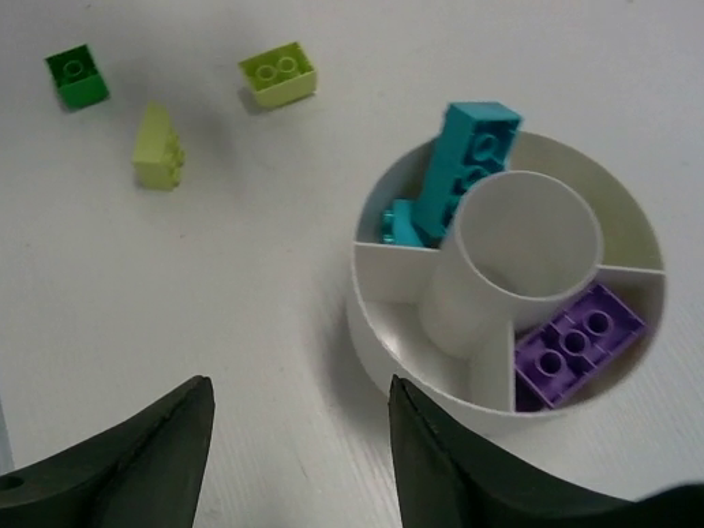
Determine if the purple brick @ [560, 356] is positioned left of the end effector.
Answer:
No.
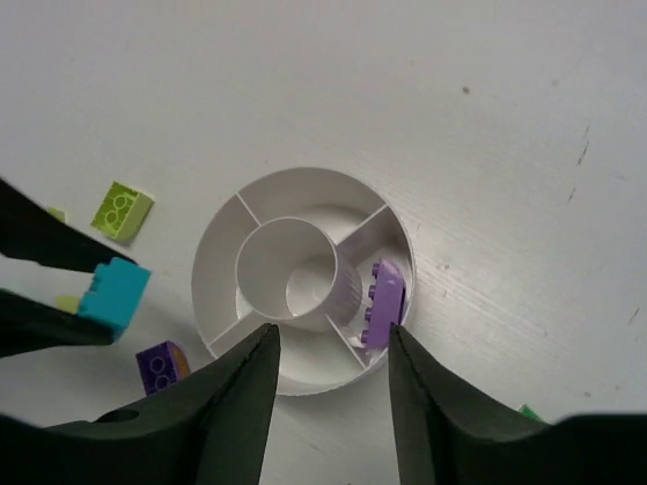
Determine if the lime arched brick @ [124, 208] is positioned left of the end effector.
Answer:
Yes.
